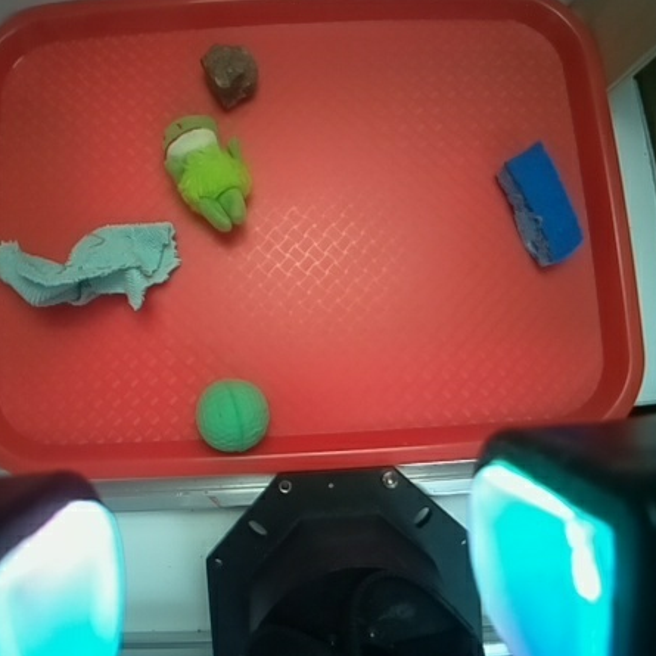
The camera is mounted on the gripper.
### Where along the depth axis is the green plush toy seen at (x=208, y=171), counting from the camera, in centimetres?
27.8 centimetres.

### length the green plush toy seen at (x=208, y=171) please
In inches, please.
2.9 inches.

